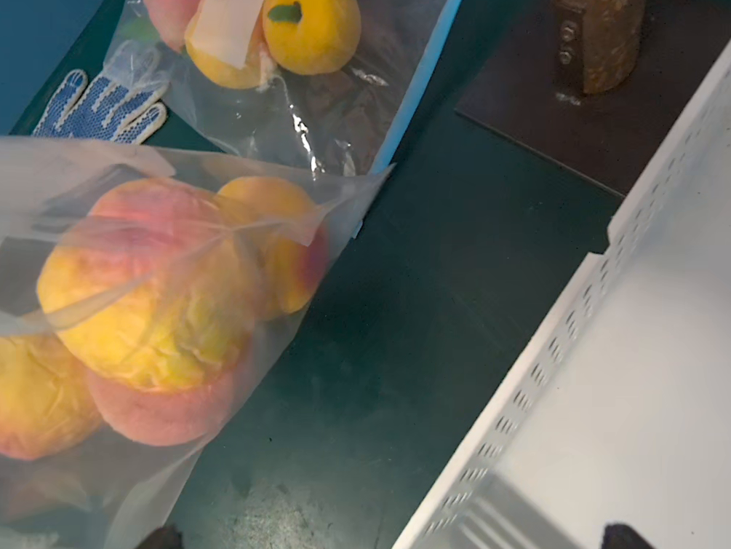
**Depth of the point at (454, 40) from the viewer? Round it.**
Roughly 39 centimeters

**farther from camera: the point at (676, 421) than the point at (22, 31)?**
No

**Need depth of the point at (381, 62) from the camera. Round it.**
Roughly 40 centimeters

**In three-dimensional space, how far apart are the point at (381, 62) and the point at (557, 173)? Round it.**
Roughly 17 centimeters

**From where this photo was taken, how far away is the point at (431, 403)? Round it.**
Roughly 32 centimeters

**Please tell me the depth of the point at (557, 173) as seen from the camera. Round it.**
Roughly 33 centimeters

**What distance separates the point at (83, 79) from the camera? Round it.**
Roughly 57 centimeters

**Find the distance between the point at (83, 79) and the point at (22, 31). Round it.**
Roughly 9 centimeters

